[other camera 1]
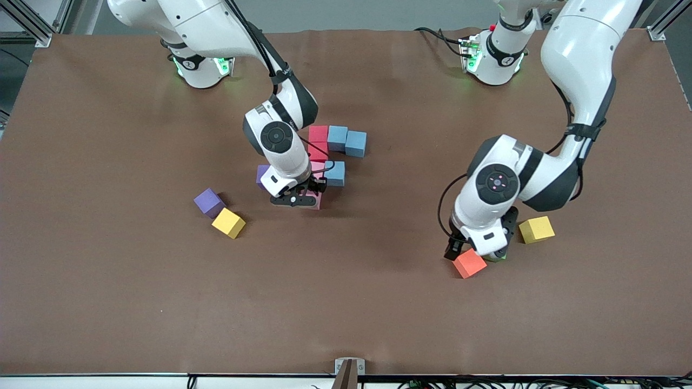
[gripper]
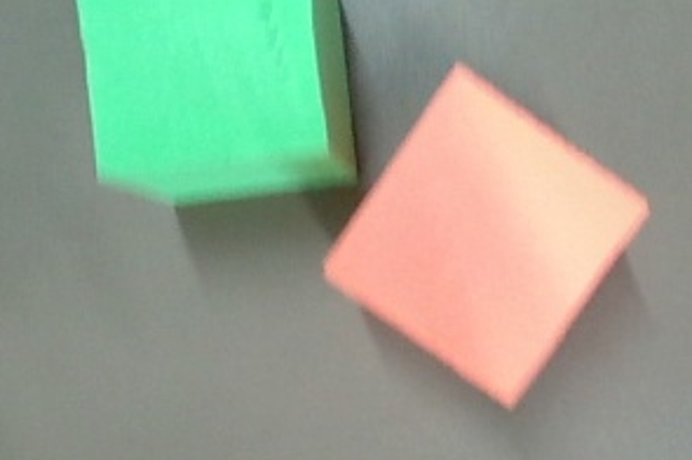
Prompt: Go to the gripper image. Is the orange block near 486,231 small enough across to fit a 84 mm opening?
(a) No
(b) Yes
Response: b

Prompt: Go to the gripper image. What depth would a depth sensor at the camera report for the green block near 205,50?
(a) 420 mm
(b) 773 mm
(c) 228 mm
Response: c

